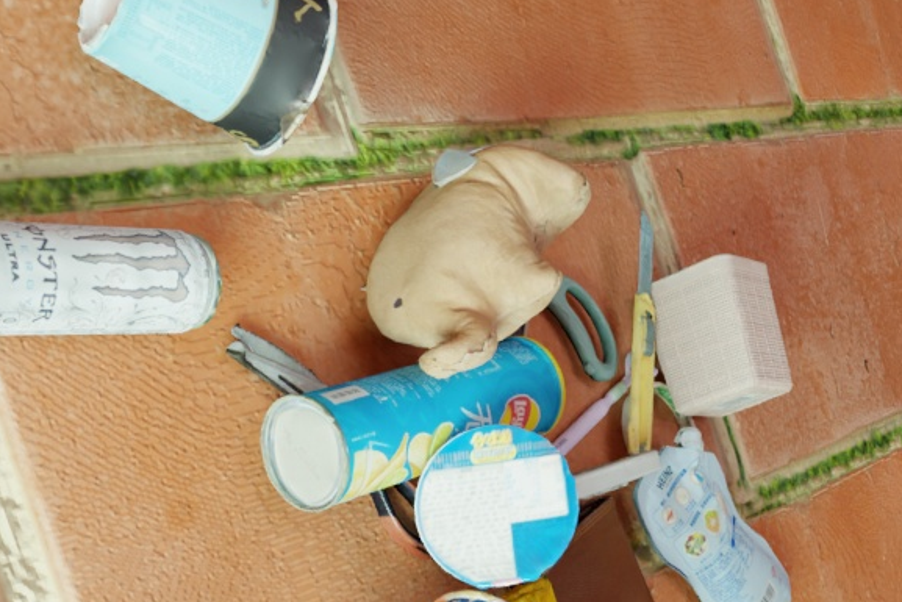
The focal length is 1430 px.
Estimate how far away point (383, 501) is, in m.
0.90
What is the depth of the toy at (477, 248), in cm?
93.3
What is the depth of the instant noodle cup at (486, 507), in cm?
90.0
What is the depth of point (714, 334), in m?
1.14
